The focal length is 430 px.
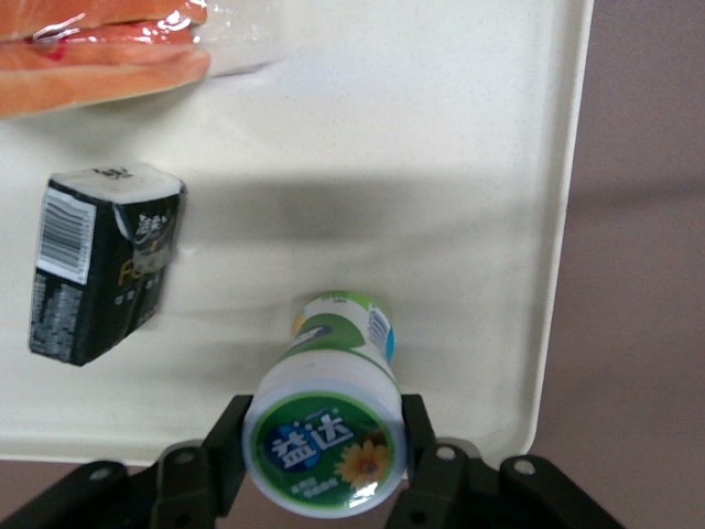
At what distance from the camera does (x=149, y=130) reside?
189 millimetres

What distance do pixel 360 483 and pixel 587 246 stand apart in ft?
0.465

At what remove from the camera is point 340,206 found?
0.194 meters

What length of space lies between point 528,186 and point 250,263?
13.2cm

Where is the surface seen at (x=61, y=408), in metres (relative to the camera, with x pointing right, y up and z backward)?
(-0.172, -0.083, -0.245)

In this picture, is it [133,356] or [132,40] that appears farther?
[133,356]

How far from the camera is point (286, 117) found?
0.601ft

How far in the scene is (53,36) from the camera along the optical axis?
0.120 meters

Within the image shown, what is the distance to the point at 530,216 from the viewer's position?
0.188 meters

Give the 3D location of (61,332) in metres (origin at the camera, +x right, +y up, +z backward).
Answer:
(-0.114, -0.026, -0.162)

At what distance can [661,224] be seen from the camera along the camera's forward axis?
18.6 centimetres

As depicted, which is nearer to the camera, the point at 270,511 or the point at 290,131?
the point at 290,131

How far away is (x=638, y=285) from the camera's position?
7.70 inches

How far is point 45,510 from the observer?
0.087 metres

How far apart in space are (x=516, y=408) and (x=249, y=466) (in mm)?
144

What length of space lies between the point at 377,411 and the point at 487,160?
115 mm

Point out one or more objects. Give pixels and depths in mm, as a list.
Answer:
- green gum (322,446): 132 mm
- cream tray (441,165): 184 mm

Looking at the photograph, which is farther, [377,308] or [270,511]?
[270,511]
